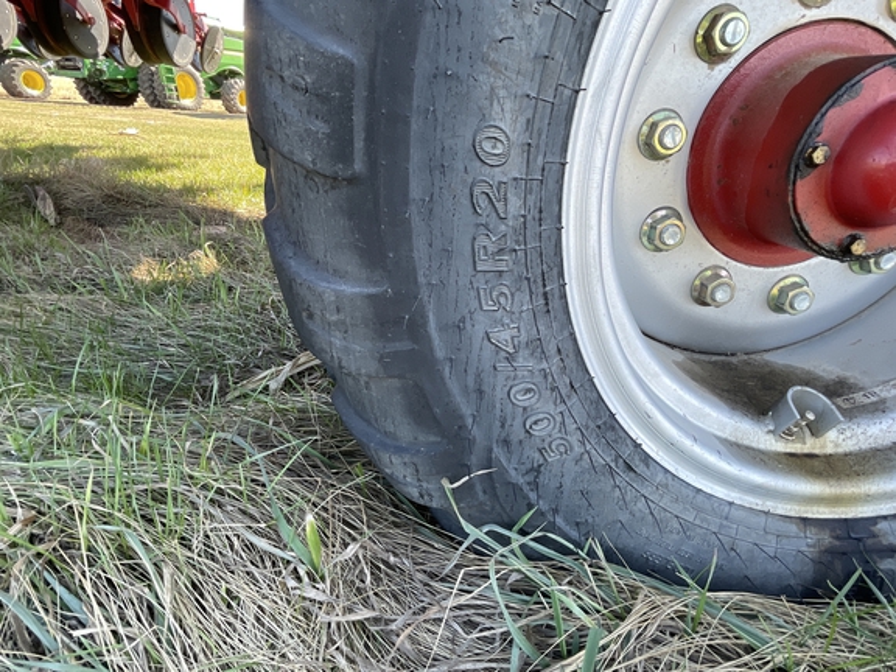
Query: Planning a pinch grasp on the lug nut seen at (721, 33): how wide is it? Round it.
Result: 0.05 m
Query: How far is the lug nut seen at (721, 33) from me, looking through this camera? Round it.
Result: 0.80 m
